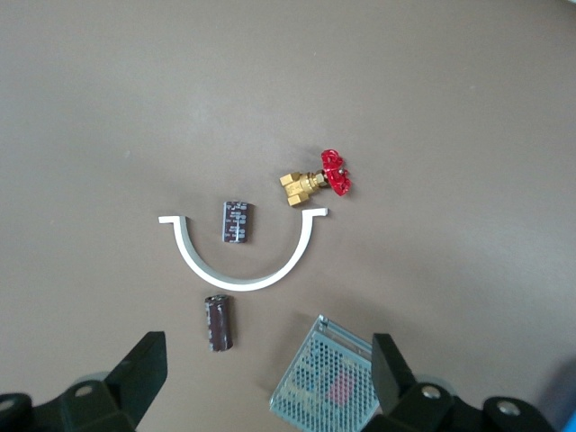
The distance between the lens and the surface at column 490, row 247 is 38.4 centimeters.
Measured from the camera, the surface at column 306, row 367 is 38.7 centimeters away.
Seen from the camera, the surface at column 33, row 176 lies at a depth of 46.1 centimeters.
